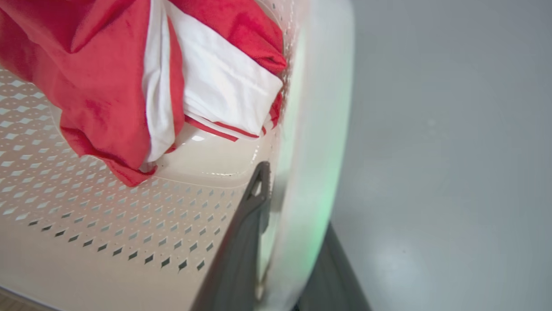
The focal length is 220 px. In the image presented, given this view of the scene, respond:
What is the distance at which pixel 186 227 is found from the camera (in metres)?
0.215

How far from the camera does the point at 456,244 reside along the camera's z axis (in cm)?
33.3

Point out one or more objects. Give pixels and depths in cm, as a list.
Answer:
- laundry basket [82,211]: 20.6 cm

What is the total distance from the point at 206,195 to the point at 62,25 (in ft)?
0.624

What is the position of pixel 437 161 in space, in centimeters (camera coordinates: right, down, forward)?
(22.2, 0.8, 30.0)

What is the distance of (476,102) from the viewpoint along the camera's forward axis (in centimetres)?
26.8

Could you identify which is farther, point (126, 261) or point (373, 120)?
point (373, 120)

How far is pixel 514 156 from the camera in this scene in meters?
0.288

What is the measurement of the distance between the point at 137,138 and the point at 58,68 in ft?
0.303

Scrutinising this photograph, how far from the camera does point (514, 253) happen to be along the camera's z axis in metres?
0.325

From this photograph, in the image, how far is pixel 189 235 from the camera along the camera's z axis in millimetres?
207

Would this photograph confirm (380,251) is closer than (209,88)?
No

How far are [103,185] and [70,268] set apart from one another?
0.098 metres

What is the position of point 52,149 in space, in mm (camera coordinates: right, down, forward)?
(-245, -6, 235)

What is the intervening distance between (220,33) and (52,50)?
0.131 meters

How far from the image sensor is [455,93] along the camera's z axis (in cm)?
26.7

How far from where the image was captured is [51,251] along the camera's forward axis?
0.539 ft

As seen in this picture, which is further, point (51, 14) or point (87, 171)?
point (87, 171)
